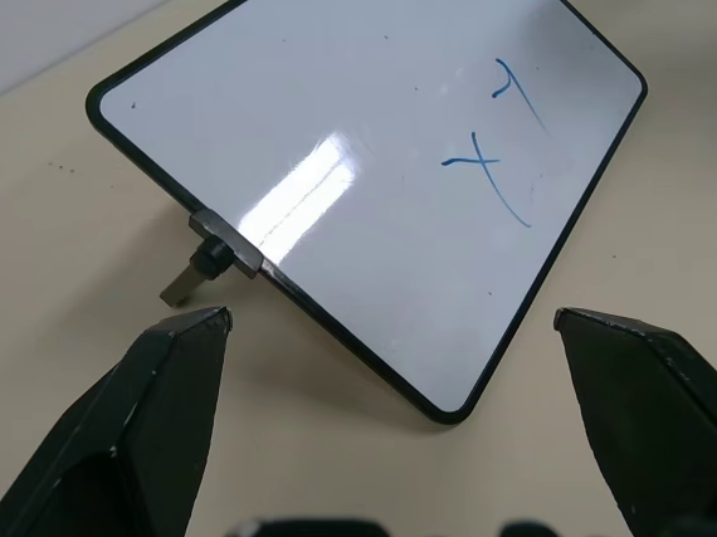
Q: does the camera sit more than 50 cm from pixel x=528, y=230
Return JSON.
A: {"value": false}
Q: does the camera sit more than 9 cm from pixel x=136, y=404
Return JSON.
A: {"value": false}
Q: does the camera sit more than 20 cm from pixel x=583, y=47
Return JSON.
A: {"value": true}
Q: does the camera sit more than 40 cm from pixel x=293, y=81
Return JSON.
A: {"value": false}
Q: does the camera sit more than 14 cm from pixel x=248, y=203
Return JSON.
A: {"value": true}
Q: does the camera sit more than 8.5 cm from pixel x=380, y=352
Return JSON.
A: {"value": true}
